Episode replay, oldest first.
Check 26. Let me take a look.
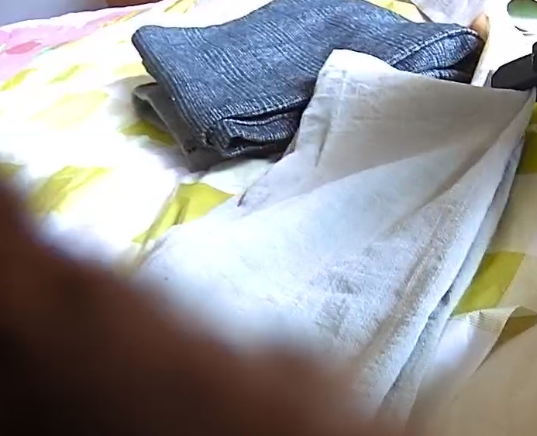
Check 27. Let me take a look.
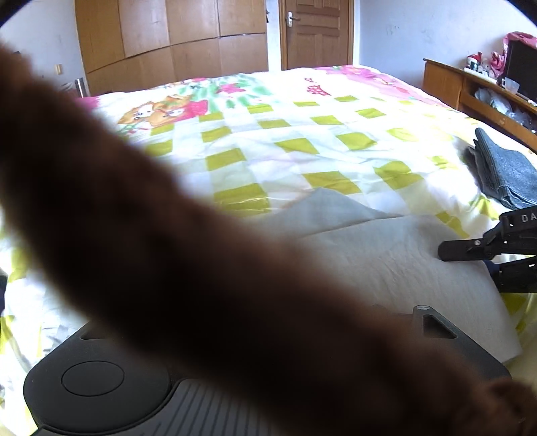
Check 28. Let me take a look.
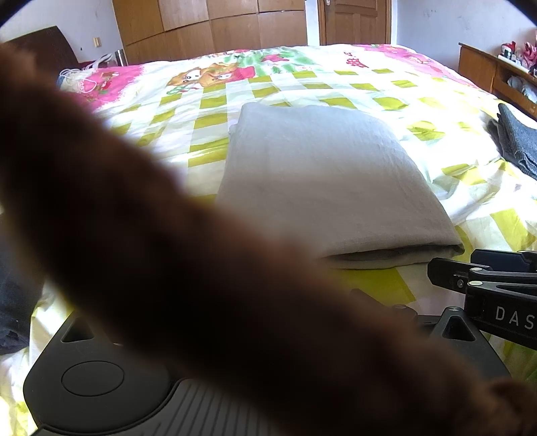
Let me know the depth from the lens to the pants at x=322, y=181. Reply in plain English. 213 mm.
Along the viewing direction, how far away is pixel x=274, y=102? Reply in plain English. Looks like 411 mm.
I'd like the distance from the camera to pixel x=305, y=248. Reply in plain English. Pixel x=305, y=248 sits about 171 mm away.
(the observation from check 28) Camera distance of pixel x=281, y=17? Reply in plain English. Depth: 1644 mm.
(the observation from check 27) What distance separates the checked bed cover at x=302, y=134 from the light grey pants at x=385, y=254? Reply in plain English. Somewhere around 298 mm.
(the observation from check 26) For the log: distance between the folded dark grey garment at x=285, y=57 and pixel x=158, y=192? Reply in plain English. It comes to 148 mm.
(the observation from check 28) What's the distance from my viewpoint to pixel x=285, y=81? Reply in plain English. Approximately 515 mm.
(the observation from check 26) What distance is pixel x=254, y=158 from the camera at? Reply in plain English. I'd say 358 mm.
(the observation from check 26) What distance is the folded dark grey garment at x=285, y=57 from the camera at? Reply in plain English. 423 mm from the camera.
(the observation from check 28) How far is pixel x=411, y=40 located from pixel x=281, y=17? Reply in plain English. About 1531 mm.
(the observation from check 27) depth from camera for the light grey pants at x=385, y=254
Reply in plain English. I'd say 191 mm.
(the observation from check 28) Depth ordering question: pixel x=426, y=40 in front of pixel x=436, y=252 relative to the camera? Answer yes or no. No.
